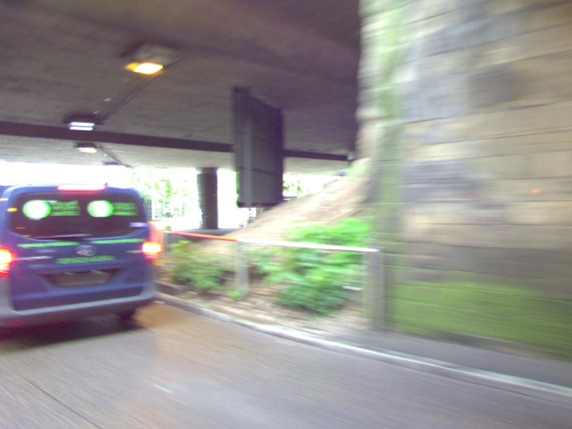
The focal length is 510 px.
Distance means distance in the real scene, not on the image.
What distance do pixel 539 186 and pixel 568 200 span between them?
28 cm

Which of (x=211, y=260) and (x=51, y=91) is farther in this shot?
(x=51, y=91)

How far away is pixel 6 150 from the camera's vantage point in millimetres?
24783

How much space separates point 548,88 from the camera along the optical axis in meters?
4.37

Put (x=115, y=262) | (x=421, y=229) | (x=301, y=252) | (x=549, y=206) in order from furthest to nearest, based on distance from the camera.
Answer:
(x=301, y=252)
(x=115, y=262)
(x=421, y=229)
(x=549, y=206)

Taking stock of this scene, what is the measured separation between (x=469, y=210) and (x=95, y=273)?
427 cm

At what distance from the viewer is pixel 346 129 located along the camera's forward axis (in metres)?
18.7

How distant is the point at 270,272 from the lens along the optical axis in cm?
777

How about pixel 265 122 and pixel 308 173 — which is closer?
pixel 265 122

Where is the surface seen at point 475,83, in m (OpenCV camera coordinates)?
(1.89, -1.27, 4.87)

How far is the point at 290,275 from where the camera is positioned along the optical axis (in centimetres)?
689

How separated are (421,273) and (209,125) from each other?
1369 cm

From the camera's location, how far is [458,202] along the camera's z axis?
4.99 m

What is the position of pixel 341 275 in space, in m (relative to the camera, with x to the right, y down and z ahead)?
(0.71, 0.75, 6.49)

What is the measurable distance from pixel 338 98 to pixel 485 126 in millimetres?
9347

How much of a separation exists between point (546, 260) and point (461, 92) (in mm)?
1809

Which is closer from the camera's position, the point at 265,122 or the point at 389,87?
the point at 389,87

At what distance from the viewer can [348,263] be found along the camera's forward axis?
7.07 metres

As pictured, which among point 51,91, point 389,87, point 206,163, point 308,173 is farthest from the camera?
point 308,173

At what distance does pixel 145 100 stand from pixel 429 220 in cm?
1086

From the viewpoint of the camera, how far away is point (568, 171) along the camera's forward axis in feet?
13.8

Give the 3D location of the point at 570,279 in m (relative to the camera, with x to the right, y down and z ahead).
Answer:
(2.44, 0.54, 4.15)

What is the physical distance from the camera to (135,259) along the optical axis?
21.3 feet
